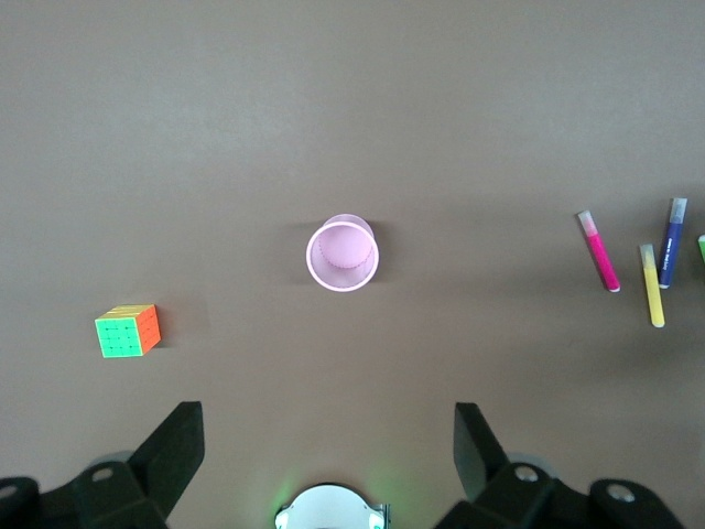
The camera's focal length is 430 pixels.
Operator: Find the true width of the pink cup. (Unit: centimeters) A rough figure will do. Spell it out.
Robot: ten centimetres
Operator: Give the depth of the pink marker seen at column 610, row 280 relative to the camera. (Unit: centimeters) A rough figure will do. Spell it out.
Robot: sixty-two centimetres
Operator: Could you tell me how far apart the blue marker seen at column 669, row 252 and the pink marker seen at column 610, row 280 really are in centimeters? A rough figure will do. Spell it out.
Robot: nine centimetres
